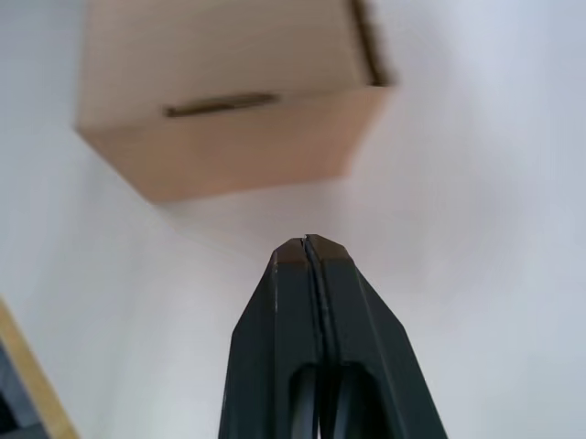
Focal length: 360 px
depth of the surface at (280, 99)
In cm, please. 11.4 centimeters
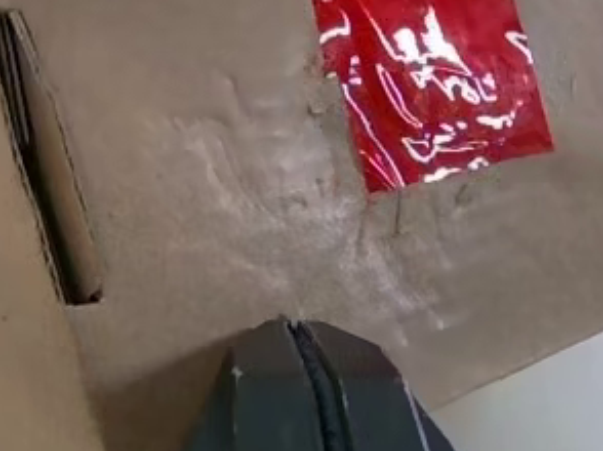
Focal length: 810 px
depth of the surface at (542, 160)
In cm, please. 13.2 centimeters
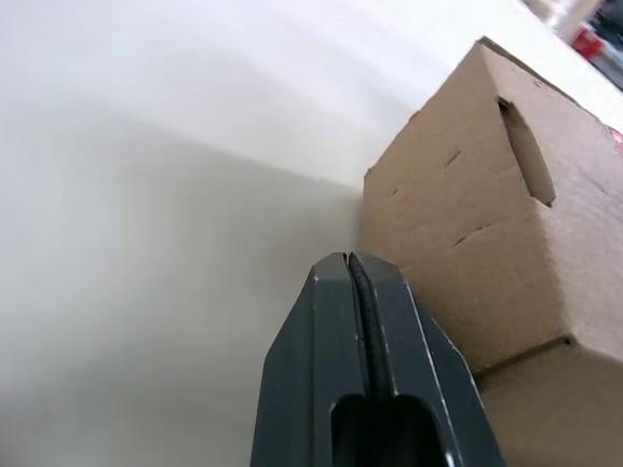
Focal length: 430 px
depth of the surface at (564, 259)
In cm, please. 7.0 centimeters
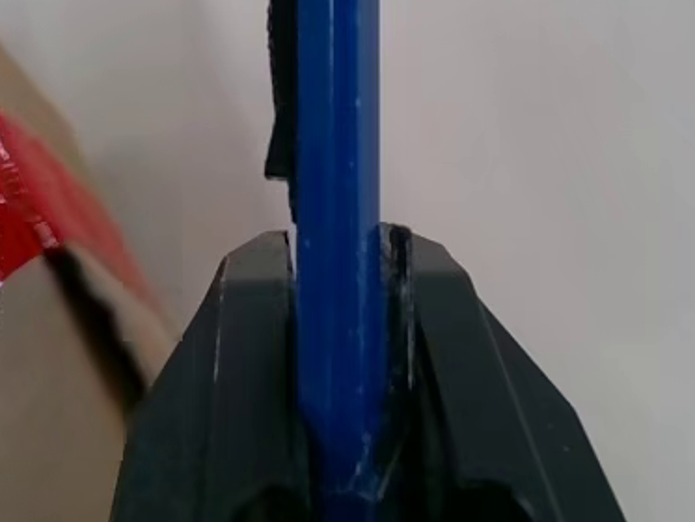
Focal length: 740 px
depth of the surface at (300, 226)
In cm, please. 6.9 centimeters
